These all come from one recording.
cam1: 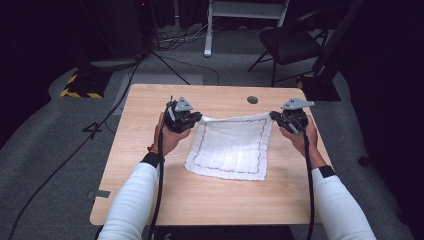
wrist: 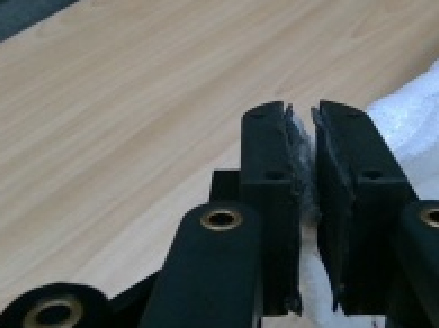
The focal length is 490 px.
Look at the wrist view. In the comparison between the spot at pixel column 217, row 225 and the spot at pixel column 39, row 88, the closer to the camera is the spot at pixel column 217, row 225.
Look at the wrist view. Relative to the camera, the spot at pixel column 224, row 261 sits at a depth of 69 mm.
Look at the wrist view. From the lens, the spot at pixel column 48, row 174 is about 277 mm away.
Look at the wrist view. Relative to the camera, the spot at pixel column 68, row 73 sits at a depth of 329 mm.
